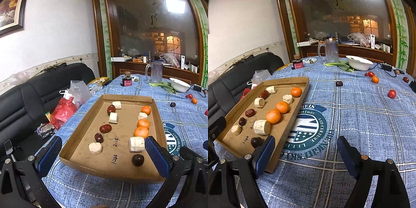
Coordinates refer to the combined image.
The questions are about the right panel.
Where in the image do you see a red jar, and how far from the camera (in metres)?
[297, 64], 0.514 metres

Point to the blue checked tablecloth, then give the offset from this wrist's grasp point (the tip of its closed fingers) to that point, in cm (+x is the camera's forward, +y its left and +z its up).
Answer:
(363, 128), offset (6.1, -11.9, -0.5)

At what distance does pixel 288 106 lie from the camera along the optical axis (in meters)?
0.245

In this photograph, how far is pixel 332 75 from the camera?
0.402 metres

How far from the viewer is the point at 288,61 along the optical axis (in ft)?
5.600

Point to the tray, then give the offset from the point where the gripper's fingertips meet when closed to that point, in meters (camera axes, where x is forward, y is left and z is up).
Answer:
(285, 80), offset (0.229, 0.094, 0.136)

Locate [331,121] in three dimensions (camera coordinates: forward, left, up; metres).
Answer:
(0.217, -0.045, -0.038)

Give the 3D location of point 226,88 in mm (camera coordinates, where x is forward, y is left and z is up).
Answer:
(754, 923, 193)

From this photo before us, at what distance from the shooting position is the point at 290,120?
0.186 metres

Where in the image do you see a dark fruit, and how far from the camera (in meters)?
(338, 83), 0.339 meters

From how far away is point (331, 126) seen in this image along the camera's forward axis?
0.674ft

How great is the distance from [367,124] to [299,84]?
262 millimetres

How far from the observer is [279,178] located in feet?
0.399

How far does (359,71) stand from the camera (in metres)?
0.438

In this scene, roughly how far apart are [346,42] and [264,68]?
1069mm

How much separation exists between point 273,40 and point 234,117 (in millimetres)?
1631

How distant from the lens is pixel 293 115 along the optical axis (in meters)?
0.204

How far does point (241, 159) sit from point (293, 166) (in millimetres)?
108

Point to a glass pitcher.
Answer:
(331, 52)

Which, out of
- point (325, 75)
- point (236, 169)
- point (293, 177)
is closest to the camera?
point (236, 169)

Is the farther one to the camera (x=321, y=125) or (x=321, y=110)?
(x=321, y=110)

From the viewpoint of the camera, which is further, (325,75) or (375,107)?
(325,75)

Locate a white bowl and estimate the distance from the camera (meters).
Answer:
(359,63), 0.404 meters
